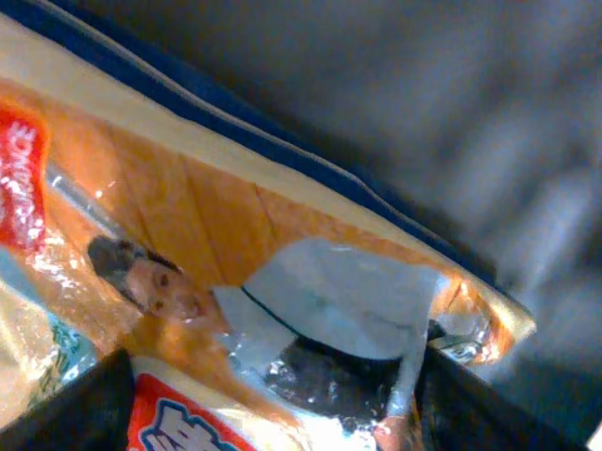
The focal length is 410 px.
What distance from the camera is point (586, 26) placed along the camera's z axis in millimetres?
92

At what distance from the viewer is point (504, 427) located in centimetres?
6.5

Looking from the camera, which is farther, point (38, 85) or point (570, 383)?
point (570, 383)

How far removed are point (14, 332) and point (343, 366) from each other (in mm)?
78

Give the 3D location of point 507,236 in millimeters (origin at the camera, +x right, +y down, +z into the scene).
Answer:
(54, 3, 110)

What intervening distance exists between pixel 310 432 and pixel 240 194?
52 millimetres

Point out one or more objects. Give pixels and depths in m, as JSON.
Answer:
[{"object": "orange snack bag", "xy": [188, 251], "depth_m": 0.075}]

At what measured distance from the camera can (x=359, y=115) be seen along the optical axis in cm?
9.6

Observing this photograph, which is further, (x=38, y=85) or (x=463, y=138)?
(x=463, y=138)

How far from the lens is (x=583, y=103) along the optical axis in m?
0.098

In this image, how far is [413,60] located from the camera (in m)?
0.093

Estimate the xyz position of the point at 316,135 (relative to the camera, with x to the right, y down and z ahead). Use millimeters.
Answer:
(4, -21, 97)

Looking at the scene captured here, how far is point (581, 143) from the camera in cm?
10.2

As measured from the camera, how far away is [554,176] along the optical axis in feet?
0.342

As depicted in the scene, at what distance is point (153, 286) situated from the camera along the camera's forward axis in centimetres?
7.7

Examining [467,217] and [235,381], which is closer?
[235,381]

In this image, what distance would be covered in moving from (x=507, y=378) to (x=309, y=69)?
4.24 inches
